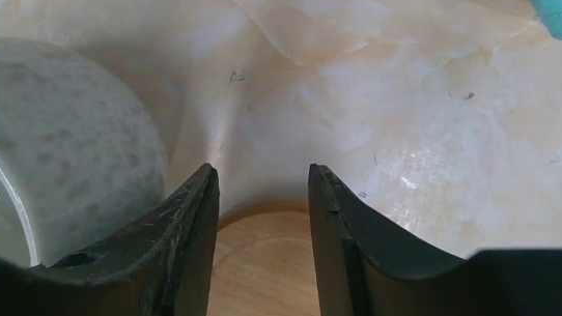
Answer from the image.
fingertip-to-wooden coaster at pixel [263, 310] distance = 6.7 centimeters.
L/R offset from the jaws to the mug at pixel [1, 153] = Left 5.1 centimeters.
the mug at pixel [1, 153] range from camera = 8.9 centimeters.
